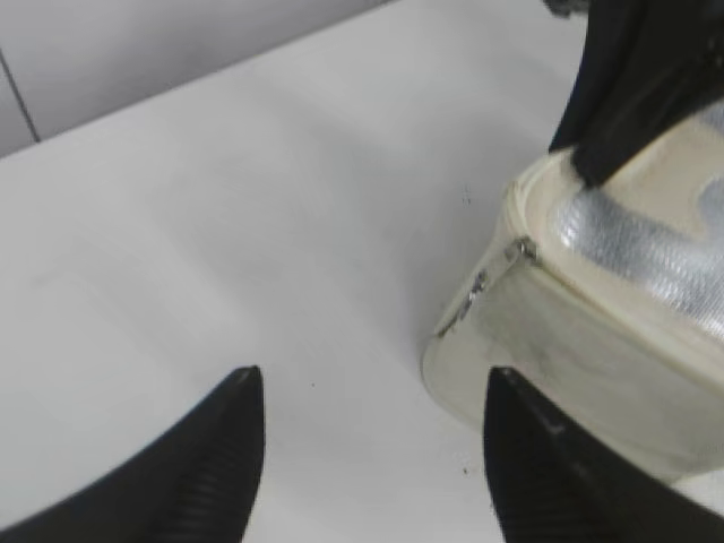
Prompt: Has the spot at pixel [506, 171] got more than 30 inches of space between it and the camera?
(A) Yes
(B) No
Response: B

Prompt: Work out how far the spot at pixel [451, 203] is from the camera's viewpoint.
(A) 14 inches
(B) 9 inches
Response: A

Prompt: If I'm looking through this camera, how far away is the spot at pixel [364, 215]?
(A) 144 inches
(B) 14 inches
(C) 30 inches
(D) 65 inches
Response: B

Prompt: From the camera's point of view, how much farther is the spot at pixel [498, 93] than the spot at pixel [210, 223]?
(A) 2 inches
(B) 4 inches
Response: B

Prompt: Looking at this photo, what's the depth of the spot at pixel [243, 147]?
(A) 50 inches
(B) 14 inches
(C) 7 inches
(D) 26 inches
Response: B

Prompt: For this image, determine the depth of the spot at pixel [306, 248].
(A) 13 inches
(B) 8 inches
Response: A

